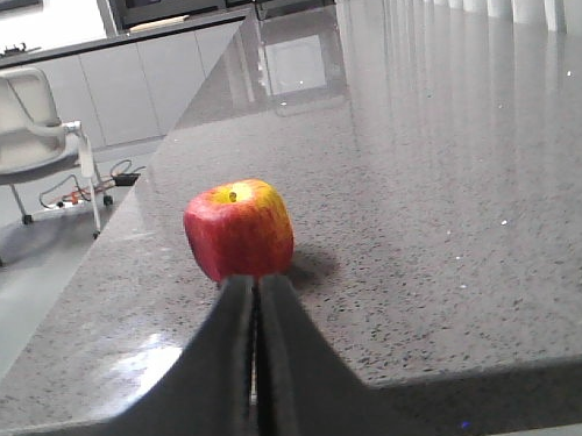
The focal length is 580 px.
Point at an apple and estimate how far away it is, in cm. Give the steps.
Pixel: (238, 230)
Edge pixels: (190, 245), (288, 218)
Size in the image = sqrt((288 - 190)^2 + (245 - 218)^2) = 102 px
Physical size ≈ 6.8 cm
Depth = focal length * physical size / size in the image = 580 * 6.8 / 102 = 38.7 cm
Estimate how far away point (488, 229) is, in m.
0.383
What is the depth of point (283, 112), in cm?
81.8
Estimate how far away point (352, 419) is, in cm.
7.0
